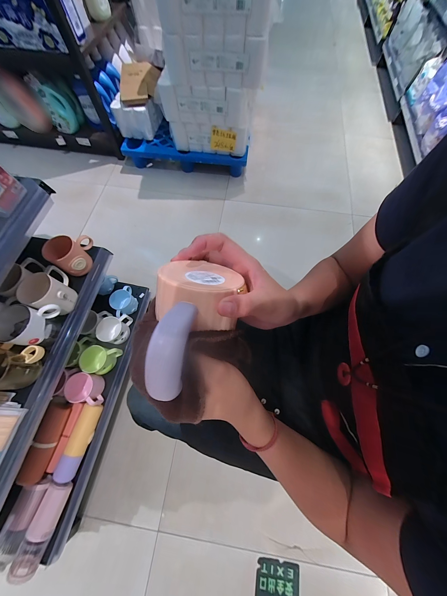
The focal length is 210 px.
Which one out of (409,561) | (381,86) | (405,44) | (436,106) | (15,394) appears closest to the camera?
(409,561)

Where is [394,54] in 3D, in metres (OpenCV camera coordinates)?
(1.315, -1.870, 1.591)

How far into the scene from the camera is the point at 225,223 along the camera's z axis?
1503mm

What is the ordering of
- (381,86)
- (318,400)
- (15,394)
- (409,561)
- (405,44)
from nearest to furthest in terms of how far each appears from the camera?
(409,561), (318,400), (15,394), (405,44), (381,86)

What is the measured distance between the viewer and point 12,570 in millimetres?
556

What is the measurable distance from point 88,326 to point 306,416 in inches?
37.73

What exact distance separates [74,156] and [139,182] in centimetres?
54.1

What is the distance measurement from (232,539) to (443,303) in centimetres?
103.7

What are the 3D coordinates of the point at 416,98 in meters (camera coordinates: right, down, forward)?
(1.262, -1.302, 1.352)

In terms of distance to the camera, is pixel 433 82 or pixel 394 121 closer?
pixel 433 82

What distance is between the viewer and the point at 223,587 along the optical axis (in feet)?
2.279

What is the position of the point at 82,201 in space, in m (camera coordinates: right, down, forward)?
(-0.961, -0.661, 1.416)

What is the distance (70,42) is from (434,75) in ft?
6.486

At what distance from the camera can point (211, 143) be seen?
124.9 centimetres

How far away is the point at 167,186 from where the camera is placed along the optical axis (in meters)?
1.413

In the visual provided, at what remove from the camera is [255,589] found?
697mm

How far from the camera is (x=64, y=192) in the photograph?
1365 millimetres

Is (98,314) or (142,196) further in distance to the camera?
(142,196)

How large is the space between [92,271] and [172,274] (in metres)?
0.578

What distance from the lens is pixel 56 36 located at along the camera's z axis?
937 millimetres

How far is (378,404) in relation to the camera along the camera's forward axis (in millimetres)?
204

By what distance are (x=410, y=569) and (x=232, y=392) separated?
0.203m

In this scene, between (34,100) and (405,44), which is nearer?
(34,100)
